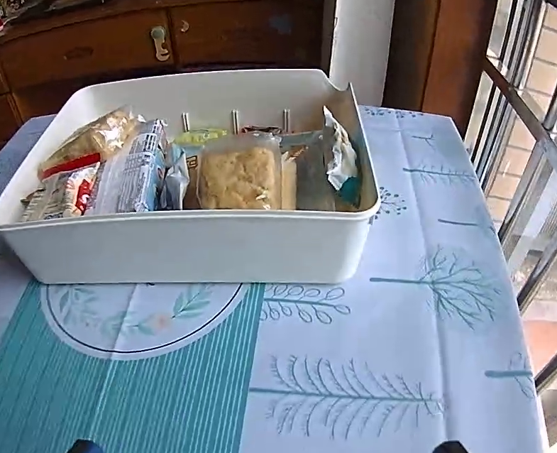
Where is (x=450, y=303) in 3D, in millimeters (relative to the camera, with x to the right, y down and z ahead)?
(144, 59, 340)

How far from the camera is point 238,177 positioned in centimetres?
32.1

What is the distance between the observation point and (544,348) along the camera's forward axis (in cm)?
117.0

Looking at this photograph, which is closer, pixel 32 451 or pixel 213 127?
pixel 32 451

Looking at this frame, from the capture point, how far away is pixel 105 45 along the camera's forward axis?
92.7cm

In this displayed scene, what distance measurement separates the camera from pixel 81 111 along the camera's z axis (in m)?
0.47

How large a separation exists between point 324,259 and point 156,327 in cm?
14.1

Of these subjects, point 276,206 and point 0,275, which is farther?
point 0,275

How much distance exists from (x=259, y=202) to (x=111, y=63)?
855 mm

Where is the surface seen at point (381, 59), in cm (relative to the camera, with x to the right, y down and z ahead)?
(18.6, -31.4, 74.8)

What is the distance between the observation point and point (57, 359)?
0.995 feet

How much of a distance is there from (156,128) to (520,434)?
1.339 ft

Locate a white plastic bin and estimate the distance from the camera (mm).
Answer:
(194, 246), 314 mm

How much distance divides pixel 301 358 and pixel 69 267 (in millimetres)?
206

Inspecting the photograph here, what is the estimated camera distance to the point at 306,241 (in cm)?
30.8

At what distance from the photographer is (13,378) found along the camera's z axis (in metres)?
0.29

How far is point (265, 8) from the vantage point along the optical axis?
868 mm

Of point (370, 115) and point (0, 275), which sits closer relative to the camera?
point (0, 275)
